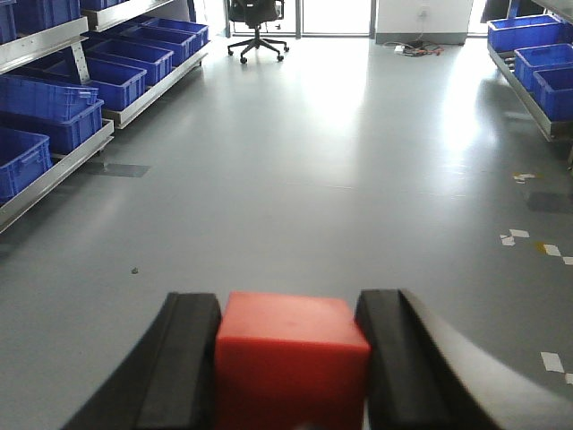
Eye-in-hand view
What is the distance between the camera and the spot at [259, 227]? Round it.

6 ft

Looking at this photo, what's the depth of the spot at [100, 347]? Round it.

5 ft

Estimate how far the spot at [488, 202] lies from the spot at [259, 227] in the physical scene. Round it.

3 ft

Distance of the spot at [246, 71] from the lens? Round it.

13 ft

